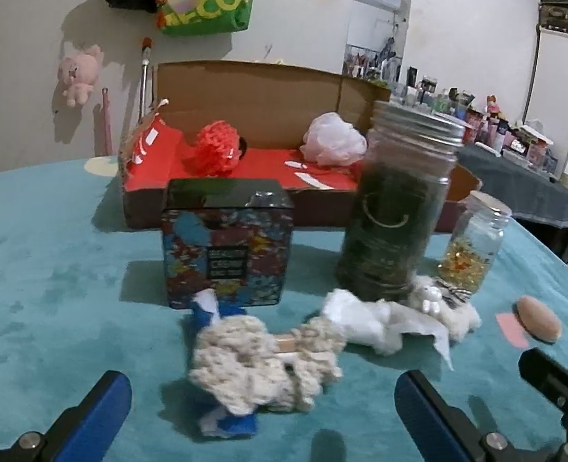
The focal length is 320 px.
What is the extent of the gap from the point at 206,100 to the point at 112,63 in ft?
3.106

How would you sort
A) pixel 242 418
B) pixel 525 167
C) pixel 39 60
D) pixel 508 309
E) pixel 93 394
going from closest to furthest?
pixel 93 394, pixel 242 418, pixel 508 309, pixel 39 60, pixel 525 167

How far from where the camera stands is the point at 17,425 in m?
0.086

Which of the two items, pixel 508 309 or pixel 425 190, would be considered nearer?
pixel 425 190

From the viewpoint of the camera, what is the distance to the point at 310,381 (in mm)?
125

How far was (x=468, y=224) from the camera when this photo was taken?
0.223 meters

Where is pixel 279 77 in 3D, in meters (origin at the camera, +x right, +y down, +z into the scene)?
(-0.003, -0.235, 0.447)

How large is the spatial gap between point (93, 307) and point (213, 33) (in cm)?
115.3

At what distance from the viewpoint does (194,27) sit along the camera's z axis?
3.063 feet

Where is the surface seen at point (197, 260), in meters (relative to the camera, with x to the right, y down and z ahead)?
(-0.045, 0.015, 0.163)

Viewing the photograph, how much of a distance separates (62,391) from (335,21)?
147.1 cm

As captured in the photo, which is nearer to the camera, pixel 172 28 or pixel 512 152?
pixel 172 28

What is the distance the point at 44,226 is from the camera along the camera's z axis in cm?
23.6

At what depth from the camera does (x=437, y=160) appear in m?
0.160

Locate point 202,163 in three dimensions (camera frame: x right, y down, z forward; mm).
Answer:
(-93, -80, 359)

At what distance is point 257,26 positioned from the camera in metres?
1.107

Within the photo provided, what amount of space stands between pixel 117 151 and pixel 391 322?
53.07 inches

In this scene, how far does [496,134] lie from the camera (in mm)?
1168

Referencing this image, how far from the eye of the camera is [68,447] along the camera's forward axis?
0.052m

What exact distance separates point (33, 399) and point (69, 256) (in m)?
0.126

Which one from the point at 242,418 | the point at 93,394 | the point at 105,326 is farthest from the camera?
the point at 105,326

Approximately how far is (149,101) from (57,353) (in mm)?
1253

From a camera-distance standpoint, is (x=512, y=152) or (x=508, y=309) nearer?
(x=508, y=309)
